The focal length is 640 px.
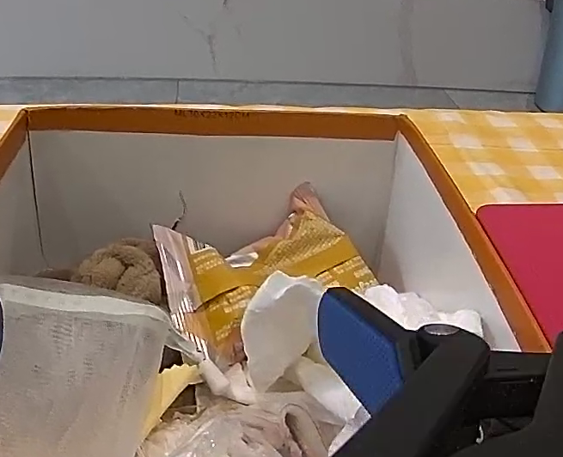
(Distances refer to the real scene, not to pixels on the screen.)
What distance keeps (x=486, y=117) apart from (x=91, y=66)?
128.0 centimetres

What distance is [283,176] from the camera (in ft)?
1.143

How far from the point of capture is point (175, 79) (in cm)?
168.5

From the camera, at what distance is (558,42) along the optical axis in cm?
162.2

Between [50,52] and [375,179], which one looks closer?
[375,179]

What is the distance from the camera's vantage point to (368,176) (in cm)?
35.2

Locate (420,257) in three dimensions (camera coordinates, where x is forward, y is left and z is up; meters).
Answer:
(0.309, -0.068, -0.015)

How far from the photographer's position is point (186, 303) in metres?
0.284

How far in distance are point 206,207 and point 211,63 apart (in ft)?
4.578

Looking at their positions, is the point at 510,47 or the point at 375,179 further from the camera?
the point at 510,47

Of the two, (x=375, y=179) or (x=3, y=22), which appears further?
(x=3, y=22)

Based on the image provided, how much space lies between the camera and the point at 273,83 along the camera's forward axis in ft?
5.595

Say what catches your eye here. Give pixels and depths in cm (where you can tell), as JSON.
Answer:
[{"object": "open box", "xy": [215, 121], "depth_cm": 32.9}, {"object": "white mesh pouch", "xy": [63, 364]}, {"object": "marble TV bench", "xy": [88, 29], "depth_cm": 158.0}, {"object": "brown plush", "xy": [119, 265], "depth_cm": 29.6}]

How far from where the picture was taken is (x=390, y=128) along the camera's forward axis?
33.9 centimetres

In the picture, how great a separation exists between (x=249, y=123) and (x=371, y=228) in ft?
0.313

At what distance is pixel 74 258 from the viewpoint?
365 mm

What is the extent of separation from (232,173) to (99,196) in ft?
0.245

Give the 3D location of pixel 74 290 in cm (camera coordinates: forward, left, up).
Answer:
(27.1, 9.0, -2.9)
